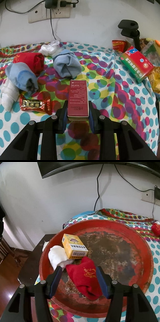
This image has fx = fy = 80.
Say how far the shiny red candy at (35, 104) is from the dotted cloth at (102, 76).
a. 33.0 cm b. 67.7 cm c. 16.1 cm
c.
Does the camera see the dark red box at (78, 97) from a shorter distance than the dotted cloth at (102, 76)?
a. No b. Yes
b.
Could you figure out which of the surface at (88, 65) and the surface at (122, 41) is farther away?
a. the surface at (88, 65) b. the surface at (122, 41)
b.
Check: the surface at (73, 30) nearer than 60 cm to camera?
a. Yes b. No
a.
